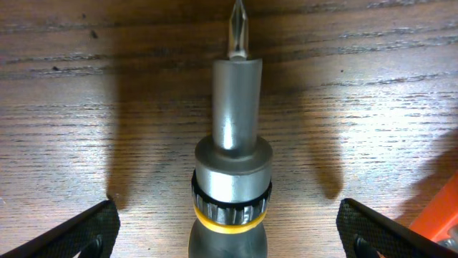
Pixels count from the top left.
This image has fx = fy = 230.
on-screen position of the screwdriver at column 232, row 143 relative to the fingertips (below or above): above
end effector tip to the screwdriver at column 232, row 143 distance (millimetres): 46
